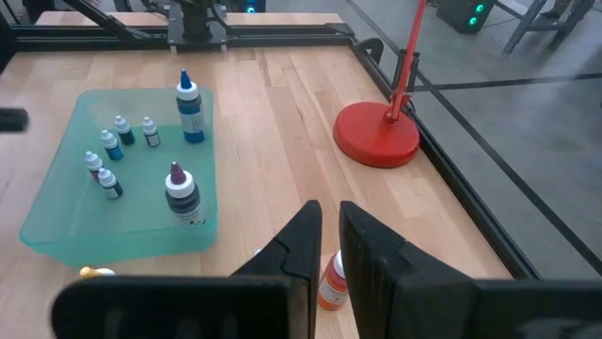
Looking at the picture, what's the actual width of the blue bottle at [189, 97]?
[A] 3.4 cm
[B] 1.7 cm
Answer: [A]
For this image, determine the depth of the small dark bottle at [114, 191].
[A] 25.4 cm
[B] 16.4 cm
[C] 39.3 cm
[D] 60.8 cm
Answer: [C]
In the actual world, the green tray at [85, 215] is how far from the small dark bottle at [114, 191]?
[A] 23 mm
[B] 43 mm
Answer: [B]
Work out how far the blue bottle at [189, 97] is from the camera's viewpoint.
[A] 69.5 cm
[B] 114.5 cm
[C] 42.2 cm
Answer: [C]
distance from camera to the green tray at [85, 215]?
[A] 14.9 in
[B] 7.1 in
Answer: [A]
